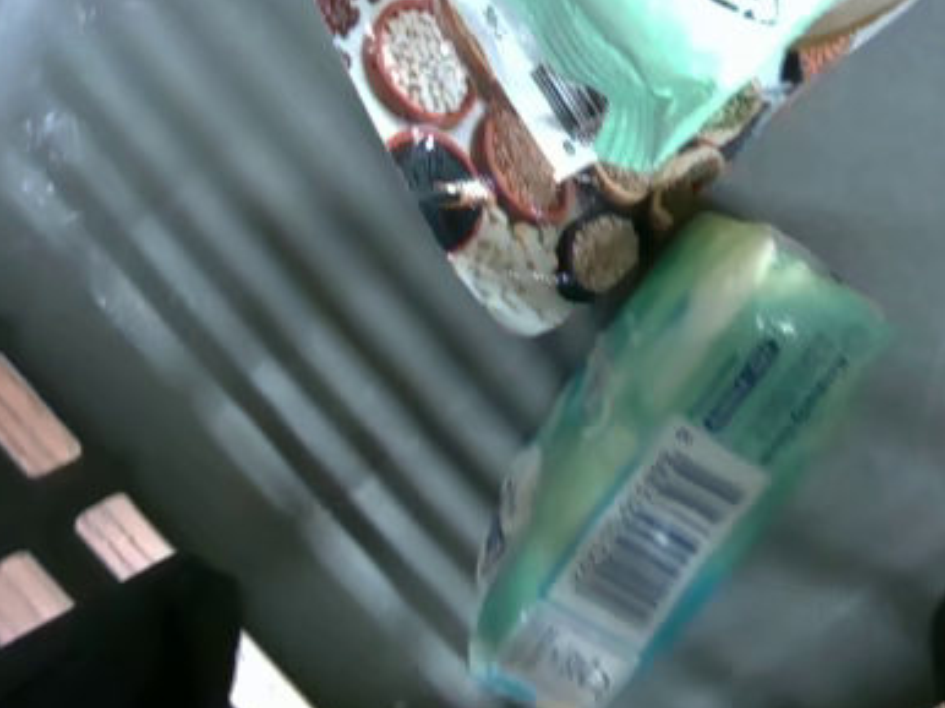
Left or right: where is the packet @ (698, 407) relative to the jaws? right
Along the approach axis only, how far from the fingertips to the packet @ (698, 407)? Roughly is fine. about 2 cm
